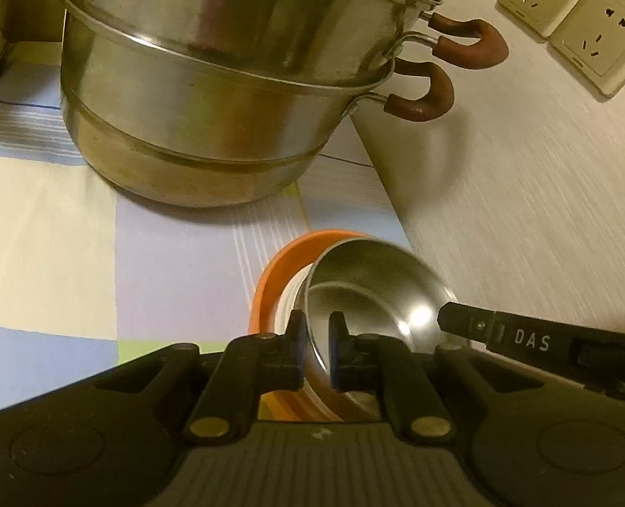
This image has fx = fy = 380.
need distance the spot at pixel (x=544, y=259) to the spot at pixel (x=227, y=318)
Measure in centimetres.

25.9

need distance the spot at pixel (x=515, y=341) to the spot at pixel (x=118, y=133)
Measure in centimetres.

25.5

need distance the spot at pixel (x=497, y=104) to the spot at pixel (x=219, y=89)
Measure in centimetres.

26.7

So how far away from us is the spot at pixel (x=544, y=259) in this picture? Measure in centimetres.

27.7

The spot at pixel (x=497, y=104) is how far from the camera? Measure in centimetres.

31.2

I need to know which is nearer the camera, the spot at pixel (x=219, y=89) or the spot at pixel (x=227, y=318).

spot at pixel (x=219, y=89)

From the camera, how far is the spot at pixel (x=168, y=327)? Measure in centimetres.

23.7

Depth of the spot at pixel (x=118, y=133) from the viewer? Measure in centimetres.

20.7

